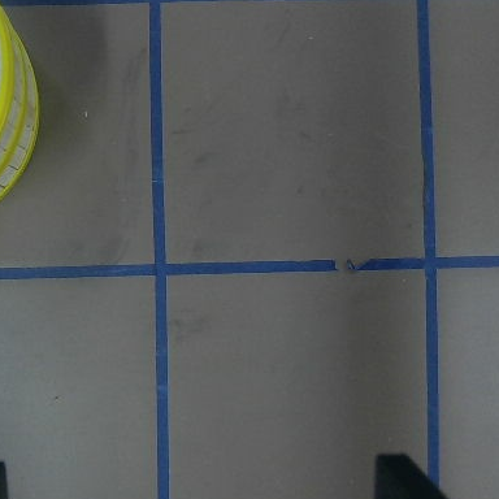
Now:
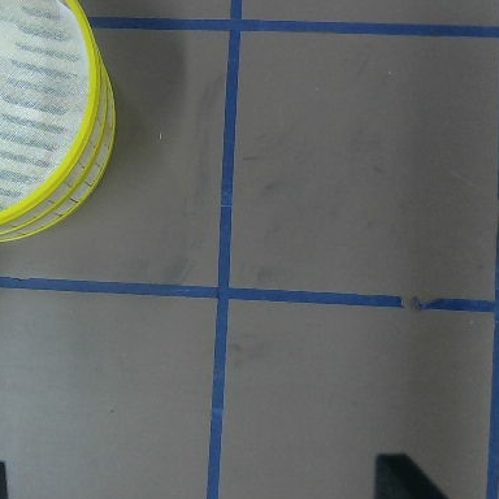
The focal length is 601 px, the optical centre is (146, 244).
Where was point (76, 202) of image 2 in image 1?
[3, 187]
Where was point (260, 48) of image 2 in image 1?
[181, 19]
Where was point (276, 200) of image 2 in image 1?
[207, 173]
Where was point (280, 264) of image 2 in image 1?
[215, 236]
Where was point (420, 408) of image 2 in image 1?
[360, 368]
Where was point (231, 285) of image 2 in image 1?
[168, 261]
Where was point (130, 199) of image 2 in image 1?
[60, 181]
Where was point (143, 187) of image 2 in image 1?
[72, 168]
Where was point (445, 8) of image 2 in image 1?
out of view
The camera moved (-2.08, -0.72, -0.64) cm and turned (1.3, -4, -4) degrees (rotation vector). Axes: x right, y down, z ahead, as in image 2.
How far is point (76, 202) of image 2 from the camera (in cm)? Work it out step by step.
Same point in image 1: (3, 187)
Lens distortion: small
Corrected for the turn = (3, 187) rotated by (-1.3, 4, 4) degrees = (51, 193)
Parallax in x = 51 − 76 = -25 px
Pixels from centre = 51 − 146 = -95 px
Depth = (focal length × move right − pixels from centre × move ahead) ÷ parallax = (601 × (-2.08) − (-95) × (-0.64)) ÷ (-25) = (-1250.08 − 60.8) ÷ (-25) = -1310.88 ÷ (-25) = 52.4 cm
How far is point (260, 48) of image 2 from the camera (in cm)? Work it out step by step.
Same point in image 1: (181, 19)
Lens distortion: small
Corrected for the turn = (181, 19) rotated by (-1.3, 4, 4) degrees = (238, 37)
Parallax in x = 238 − 260 = -22 px
Pixels from centre = 238 − 146 = 92 px
Depth = (focal length × move right − pixels from centre × move ahead) ÷ parallax = (601 × (-2.08) − 92 × (-0.64)) ÷ (-22) = (-1250.08 − (-58.88)) ÷ (-22) = -1191.2 ÷ (-22) = 54.1 cm
